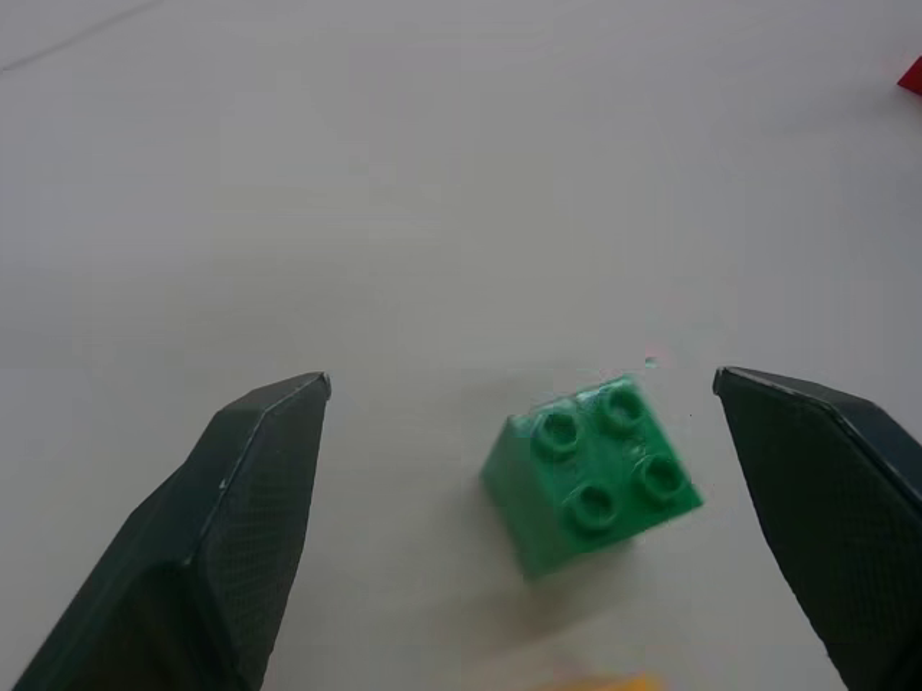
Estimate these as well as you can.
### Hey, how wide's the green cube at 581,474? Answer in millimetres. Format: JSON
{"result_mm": 40}

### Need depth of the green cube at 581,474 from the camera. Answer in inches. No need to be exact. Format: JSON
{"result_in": 4}

